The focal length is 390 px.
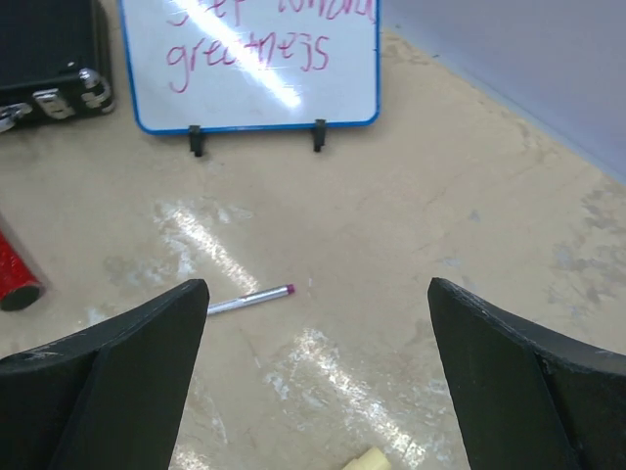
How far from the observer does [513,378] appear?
86 millimetres

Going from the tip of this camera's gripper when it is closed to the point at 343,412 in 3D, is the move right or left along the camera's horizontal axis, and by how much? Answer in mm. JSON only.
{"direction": "right", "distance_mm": 24}

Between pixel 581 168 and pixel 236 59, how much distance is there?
462 mm

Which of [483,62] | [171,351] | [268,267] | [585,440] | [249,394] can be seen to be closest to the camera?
[585,440]

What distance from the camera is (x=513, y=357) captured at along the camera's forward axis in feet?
0.287

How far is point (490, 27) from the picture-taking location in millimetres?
511

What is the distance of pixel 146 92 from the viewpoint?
0.452 metres

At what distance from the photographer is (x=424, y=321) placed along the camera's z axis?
409 millimetres

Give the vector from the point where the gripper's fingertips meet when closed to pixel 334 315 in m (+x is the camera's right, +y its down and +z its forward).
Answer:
(0.015, 0.061, 0.258)

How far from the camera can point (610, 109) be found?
1.550 ft

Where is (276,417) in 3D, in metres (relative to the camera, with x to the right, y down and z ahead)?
(-0.042, 0.168, 0.365)

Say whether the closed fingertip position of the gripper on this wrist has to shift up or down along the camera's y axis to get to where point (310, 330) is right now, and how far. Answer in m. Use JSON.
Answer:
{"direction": "down", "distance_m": 0.075}

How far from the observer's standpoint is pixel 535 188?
19.11 inches

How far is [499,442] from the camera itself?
0.093 metres

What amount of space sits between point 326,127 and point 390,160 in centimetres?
9.3

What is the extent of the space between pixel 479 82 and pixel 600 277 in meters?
0.310

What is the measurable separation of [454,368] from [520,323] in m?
0.029

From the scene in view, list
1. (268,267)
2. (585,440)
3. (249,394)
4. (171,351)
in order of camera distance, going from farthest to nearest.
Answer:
1. (268,267)
2. (249,394)
3. (171,351)
4. (585,440)

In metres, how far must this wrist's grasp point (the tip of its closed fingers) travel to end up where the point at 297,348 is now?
0.260

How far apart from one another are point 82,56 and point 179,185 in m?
0.193

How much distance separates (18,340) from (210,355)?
0.195m

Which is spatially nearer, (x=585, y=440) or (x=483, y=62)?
(x=585, y=440)

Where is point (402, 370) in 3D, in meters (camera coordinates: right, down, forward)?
(0.082, 0.131, 0.387)

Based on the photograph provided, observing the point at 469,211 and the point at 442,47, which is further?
the point at 442,47

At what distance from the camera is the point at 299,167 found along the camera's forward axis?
0.480 metres

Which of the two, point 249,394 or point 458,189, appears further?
point 458,189

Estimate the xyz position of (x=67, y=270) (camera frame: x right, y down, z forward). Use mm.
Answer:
(-276, 32, 413)
